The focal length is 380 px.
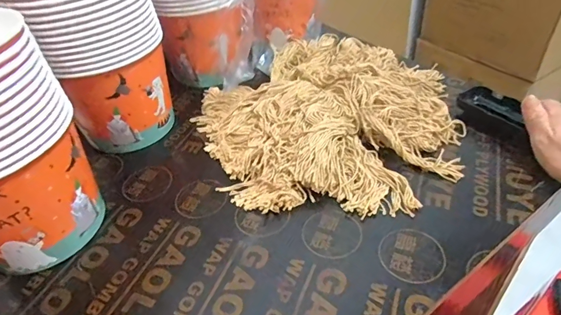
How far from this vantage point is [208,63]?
2.073 feet

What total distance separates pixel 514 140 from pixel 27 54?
0.550 meters

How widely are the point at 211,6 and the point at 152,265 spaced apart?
1.184 ft

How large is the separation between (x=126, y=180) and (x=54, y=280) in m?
0.148

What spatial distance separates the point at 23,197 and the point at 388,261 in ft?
1.137

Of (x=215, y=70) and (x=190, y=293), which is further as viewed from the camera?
(x=215, y=70)

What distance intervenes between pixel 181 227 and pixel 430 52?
4.431 feet

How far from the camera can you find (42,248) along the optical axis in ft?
1.273

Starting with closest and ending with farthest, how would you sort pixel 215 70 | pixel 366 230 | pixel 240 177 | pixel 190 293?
pixel 190 293
pixel 366 230
pixel 240 177
pixel 215 70

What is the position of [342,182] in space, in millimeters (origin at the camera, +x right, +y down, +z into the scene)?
(72, 29, 446)

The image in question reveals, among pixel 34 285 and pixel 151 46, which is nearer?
pixel 34 285

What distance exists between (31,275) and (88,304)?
0.276 feet

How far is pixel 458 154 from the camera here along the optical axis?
48.3 cm

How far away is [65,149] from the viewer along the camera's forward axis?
0.373 m

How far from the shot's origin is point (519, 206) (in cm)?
41.4

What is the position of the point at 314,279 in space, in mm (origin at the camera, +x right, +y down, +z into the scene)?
(33, 119, 372)

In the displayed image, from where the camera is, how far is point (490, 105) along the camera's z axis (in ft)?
1.753

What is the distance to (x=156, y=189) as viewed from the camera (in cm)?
48.3

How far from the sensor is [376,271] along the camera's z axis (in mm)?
370

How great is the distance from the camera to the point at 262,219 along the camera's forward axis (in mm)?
433

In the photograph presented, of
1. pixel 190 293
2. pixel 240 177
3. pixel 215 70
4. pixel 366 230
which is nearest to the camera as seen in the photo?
pixel 190 293

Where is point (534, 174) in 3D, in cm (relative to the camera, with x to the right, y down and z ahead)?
(29.8, 2.0, 44.7)

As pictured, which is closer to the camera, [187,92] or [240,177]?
[240,177]
